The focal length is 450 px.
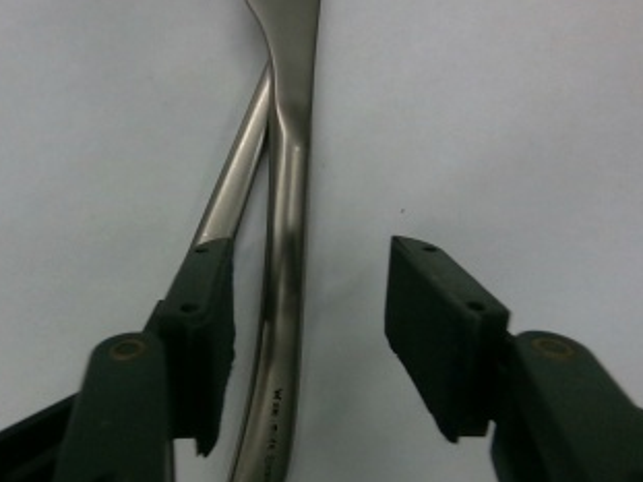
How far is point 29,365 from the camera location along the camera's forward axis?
118 mm

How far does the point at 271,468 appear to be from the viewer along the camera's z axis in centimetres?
12.9

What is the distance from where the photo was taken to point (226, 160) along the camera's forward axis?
121 millimetres

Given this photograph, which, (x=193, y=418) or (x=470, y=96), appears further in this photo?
(x=470, y=96)

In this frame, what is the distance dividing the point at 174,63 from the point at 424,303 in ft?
0.290

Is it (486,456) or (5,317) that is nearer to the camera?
(5,317)

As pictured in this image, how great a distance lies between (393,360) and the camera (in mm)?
133

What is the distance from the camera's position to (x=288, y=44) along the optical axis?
118 millimetres

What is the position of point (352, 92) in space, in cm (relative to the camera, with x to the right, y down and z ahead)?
(0.8, -4.1, 12.3)

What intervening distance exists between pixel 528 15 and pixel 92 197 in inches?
5.08

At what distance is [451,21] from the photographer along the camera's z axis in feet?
0.411

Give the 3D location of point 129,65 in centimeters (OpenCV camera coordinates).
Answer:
(-5.1, -4.7, 11.4)

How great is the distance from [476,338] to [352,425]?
0.244 ft

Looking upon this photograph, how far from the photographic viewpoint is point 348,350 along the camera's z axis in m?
0.131

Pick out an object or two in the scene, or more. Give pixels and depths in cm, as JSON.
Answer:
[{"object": "fork", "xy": [236, 181], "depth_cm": 12.1}, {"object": "knife", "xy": [286, 251], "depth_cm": 12.3}]

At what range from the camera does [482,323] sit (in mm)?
72

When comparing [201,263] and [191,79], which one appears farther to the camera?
[191,79]

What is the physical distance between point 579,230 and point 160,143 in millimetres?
122
